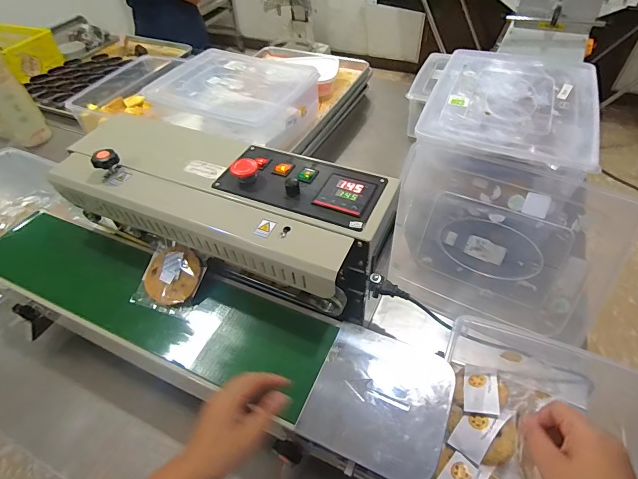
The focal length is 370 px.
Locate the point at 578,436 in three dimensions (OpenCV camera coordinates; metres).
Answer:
(0.199, 0.152, 0.288)

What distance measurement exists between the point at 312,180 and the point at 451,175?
0.257 meters

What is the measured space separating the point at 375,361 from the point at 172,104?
836 millimetres

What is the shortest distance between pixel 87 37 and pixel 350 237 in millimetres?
1682

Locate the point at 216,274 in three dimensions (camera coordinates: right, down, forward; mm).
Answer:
(-156, 53, 568)

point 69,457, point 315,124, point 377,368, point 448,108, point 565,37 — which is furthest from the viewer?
point 565,37

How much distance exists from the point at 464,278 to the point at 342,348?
0.949 feet

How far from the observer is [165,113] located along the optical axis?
3.189 feet

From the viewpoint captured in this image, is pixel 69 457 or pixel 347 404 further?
pixel 69 457

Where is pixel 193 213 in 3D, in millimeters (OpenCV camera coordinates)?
(-179, -37, 534)

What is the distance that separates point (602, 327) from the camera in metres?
1.472

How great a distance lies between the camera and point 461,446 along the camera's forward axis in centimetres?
51.4

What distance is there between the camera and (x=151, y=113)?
976 millimetres

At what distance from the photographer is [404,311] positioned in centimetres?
69.8

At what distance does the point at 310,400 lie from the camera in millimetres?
451

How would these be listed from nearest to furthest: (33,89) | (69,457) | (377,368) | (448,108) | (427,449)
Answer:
(427,449) → (377,368) → (69,457) → (448,108) → (33,89)

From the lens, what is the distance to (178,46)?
4.869 ft

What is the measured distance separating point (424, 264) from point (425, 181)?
0.152m

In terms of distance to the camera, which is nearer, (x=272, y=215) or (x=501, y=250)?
(x=272, y=215)

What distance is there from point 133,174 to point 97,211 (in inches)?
5.17

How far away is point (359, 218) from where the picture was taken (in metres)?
0.488

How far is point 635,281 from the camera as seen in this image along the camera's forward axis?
1.576 metres
